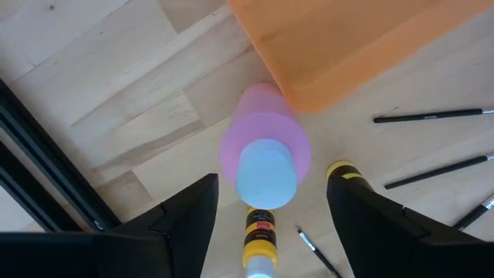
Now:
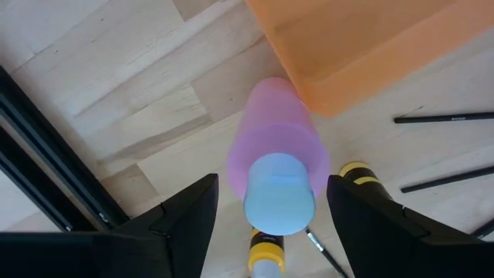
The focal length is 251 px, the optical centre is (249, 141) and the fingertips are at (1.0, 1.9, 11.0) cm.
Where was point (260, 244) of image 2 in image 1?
[253, 241]
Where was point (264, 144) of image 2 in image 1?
[253, 132]
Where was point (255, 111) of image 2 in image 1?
[244, 108]
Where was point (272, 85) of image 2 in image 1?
[260, 89]
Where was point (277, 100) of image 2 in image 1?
[264, 98]
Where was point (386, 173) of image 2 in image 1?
[369, 170]
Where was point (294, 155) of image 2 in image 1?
[280, 141]
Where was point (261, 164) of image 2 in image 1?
[250, 148]
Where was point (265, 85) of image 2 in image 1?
[254, 89]
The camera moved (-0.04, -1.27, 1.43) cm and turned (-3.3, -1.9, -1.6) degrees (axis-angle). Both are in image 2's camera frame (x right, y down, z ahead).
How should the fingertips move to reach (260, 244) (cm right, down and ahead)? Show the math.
Match in image 1: (253, 241)
Lens distortion: small
With the camera's turn undone = (253, 241) rotated by (3.3, 1.9, 1.6) degrees = (259, 225)
Shift in y = 225 - 244 = -19 px
Pixels from centre = 225 - 141 = 84 px
Depth = (focal length * move down - pixels from centre * move ahead) / shift = (251 * (-1.27) - 84 * 1.43) / (-19) = (-318.77 - 120.12) / (-19) = -438.89 / (-19) = 23.1 cm
Right of the camera = (x - centre x) * depth / focal length = (260 - 249) * 23.1 / 251 = 1.0 cm
Down from the camera = (y - centre y) * depth / focal length = (244 - 141) * 23.1 / 251 = 9.5 cm
Offset = (right, down, depth) - fingertips = (1.0, 9.5, 23.1) - (1.0, 1.9, 11.0) = (0.0, 7.6, 12.1) cm
Between the fingers? no
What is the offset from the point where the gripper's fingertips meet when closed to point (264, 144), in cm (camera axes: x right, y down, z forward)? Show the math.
Match in image 1: (253, 132)
Lens distortion: small
With the camera's turn undone = (253, 132) rotated by (3.3, 1.9, 1.6) degrees = (262, 118)
Shift in y = 118 - 144 = -26 px
Pixels from centre = 118 - 141 = -23 px
Depth = (focal length * move down - pixels from centre * move ahead) / shift = (251 * (-1.27) - (-23) * 1.43) / (-26) = (-318.77 - (-32.89)) / (-26) = -285.88 / (-26) = 11.0 cm
Right of the camera = (x - centre x) * depth / focal length = (264 - 249) * 11.0 / 251 = 0.7 cm
Down from the camera = (y - centre y) * depth / focal length = (144 - 141) * 11.0 / 251 = 0.1 cm
Offset = (right, down, depth) - fingertips = (0.7, 0.1, 11.0) - (1.0, 1.9, 11.0) = (-0.3, -1.8, 0.0) cm
Between the fingers? maybe
